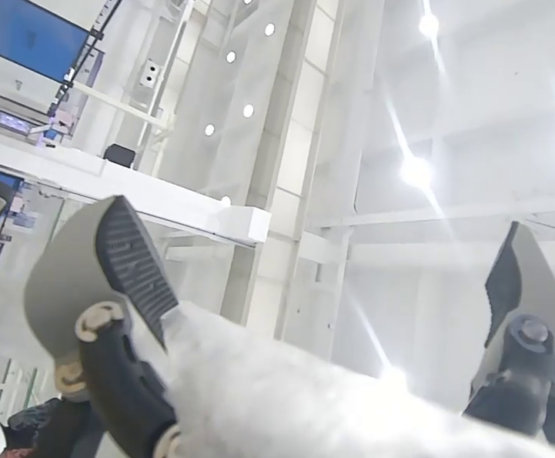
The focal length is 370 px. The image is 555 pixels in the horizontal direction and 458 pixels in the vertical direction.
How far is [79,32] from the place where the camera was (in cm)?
332.9

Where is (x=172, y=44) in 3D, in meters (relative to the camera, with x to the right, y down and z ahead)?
(-1.781, -3.117, 6.191)

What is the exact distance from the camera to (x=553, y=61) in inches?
145.75

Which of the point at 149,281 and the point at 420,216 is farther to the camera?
the point at 420,216

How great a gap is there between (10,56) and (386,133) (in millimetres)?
4571

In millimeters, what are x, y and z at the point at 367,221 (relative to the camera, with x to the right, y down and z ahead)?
(1277, -108, 5099)

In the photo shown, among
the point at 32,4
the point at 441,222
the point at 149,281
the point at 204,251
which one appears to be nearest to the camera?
the point at 149,281

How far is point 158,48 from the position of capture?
20.578 feet

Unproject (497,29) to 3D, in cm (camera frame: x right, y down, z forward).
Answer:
(278.2, -254.1, 417.6)

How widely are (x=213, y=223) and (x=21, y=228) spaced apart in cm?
329.0

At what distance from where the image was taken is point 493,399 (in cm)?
7.1

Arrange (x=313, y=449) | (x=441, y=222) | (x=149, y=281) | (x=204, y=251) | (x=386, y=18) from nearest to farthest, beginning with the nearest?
(x=313, y=449) → (x=149, y=281) → (x=441, y=222) → (x=386, y=18) → (x=204, y=251)

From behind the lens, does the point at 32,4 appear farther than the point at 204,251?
No

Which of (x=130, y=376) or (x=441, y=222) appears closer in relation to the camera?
(x=130, y=376)

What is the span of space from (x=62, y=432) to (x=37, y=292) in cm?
3.1

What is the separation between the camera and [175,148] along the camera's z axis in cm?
695.9

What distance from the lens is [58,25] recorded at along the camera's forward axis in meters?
3.302

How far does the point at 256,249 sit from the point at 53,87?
323.0 cm

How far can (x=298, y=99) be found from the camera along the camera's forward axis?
18.629 feet

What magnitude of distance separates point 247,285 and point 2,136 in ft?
12.832

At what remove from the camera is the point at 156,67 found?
6.274 metres

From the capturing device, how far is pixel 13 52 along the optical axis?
3.826 meters

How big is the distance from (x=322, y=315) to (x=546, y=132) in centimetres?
372.8
